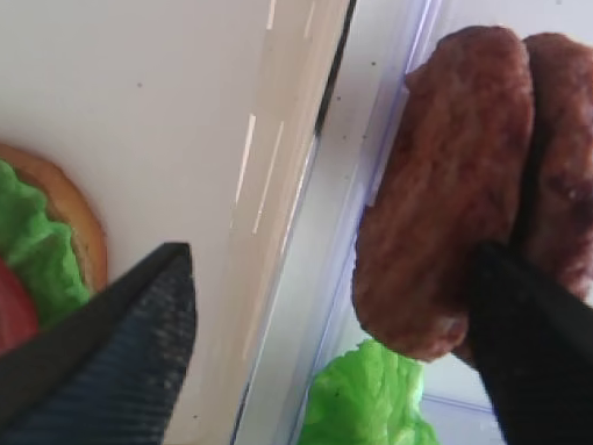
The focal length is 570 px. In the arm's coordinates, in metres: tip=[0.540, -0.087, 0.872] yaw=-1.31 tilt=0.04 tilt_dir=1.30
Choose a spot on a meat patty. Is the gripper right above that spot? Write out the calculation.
Meat patty: at (449, 195)
Where the gripper would land: (340, 144)
Offset right in the picture ≈ 0.025 m
Offset up in the picture ≈ 0.017 m, after correcting for the viewing angle (in raw pixels, the point is below the landing spot)
Picture right, in the arm's axes = (cos(yaw), sin(yaw)) = (cos(-1.31), sin(-1.31)) = (0.258, -0.966)
Picture up, in the arm's axes = (-sin(yaw), cos(yaw)) = (0.966, 0.258)
Move = offset right × picture right + offset up × picture up = 0.025 × (0.258, -0.966) + 0.017 × (0.966, 0.258) = (0.023, -0.020) m
New position = tip + move = (0.540, -0.087) + (0.023, -0.020) = (0.563, -0.107) m
Length of the move = √(0.023² + (-0.020)²) = 0.030 m
Lined up (within 0.02 m)? 0.030 ≥ 0.02, so no
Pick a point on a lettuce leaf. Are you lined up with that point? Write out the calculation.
Lettuce leaf: at (1, 209)
Where the gripper would land: (340, 144)
Offset right in the picture ≈ -0.112 m
Offset up in the picture ≈ -0.018 m
Picture right, in the arm's axes = (cos(yaw), sin(yaw)) = (cos(-1.31), sin(-1.31)) = (0.258, -0.966)
Picture up, in the arm's axes = (-sin(yaw), cos(yaw)) = (0.966, 0.258)
Move = offset right × picture right + offset up × picture up = -0.112 × (0.258, -0.966) + (-0.018) × (0.966, 0.258) = (-0.046, 0.104) m
New position = tip + move = (0.540, -0.087) + (-0.046, 0.104) = (0.494, 0.017) m
Length of the move = √((-0.046)² + 0.104²) = 0.114 m
Lined up (within 0.02 m)? 0.114 ≥ 0.02, so no
